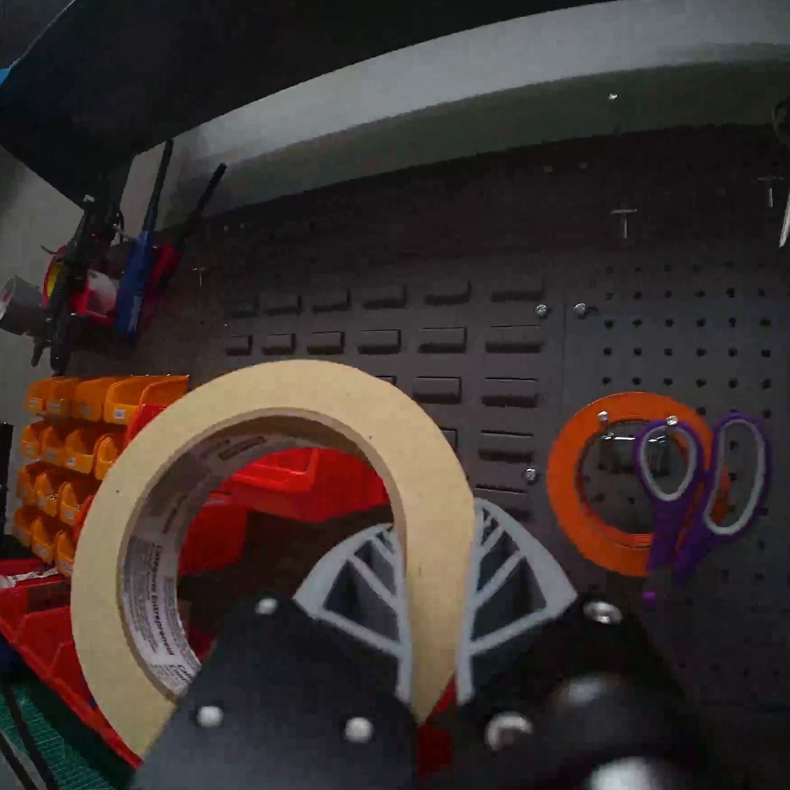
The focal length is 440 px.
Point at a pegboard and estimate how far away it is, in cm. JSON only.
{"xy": [414, 278], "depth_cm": 46.6}
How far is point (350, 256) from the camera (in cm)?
50.7
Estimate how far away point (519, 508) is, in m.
0.385
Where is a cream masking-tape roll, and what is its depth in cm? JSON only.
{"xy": [258, 411], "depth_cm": 11.8}
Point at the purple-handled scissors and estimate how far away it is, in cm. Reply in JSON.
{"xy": [686, 532], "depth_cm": 23.3}
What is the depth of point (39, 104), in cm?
56.4
